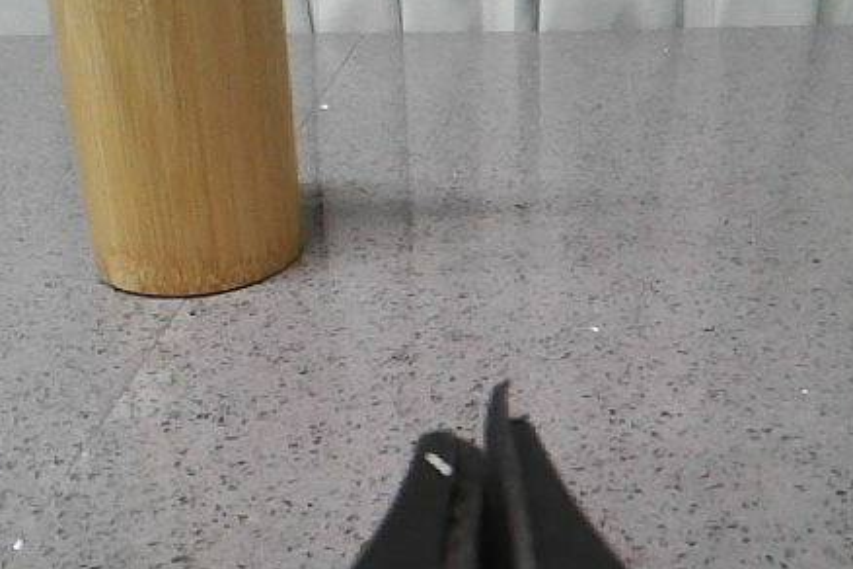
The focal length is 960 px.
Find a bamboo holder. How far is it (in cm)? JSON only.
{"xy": [174, 96], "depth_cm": 32.5}
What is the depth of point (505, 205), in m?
0.43
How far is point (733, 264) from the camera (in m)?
0.37
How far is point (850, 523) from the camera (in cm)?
23.7
